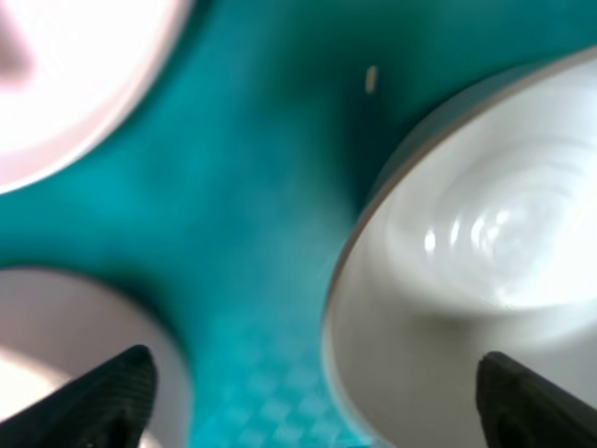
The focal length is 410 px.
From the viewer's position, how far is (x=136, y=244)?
14.1 cm

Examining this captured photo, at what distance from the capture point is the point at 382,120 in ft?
0.362

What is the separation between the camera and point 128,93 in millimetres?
99

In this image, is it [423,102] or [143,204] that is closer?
[423,102]

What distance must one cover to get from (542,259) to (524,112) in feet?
0.161

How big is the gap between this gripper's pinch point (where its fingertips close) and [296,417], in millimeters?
98

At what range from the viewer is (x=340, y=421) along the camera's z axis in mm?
176

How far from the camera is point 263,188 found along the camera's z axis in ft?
0.410

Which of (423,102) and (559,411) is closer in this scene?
(559,411)

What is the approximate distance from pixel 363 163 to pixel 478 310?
0.220 ft

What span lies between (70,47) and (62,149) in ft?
0.086

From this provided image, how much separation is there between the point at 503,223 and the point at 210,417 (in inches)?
5.93

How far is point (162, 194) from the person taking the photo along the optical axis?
0.428ft

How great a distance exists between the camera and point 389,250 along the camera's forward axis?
0.124 metres

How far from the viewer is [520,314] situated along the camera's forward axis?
135mm

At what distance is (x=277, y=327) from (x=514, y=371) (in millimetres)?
91

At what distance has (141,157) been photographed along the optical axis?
0.410 ft

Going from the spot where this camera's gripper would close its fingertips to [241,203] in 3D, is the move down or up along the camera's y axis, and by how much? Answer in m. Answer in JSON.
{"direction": "up", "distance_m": 0.040}

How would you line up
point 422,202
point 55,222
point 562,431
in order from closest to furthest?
point 562,431, point 422,202, point 55,222

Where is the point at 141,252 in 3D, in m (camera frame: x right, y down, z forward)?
(-0.054, 0.010, 0.143)

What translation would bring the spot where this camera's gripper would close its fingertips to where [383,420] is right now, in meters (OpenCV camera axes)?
(0.019, 0.020, 0.014)

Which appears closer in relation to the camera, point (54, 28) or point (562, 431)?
point (562, 431)

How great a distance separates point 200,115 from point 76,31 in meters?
0.036

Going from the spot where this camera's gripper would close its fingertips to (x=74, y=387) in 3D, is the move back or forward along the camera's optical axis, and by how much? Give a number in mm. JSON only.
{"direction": "back", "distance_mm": 23}

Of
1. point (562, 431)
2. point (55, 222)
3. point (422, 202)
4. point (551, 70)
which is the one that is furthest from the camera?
point (55, 222)

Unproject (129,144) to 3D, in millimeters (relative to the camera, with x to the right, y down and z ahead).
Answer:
(-50, -24, 123)

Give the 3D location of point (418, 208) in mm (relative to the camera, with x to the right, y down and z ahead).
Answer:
(36, -5, 118)
